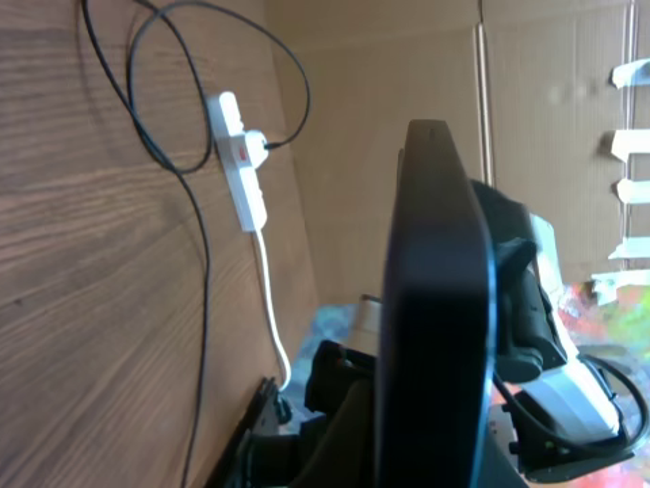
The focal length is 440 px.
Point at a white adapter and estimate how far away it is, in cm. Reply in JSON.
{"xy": [243, 149], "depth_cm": 63.1}
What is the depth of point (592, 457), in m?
0.440
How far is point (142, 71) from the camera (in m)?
0.478
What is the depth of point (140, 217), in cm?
44.9
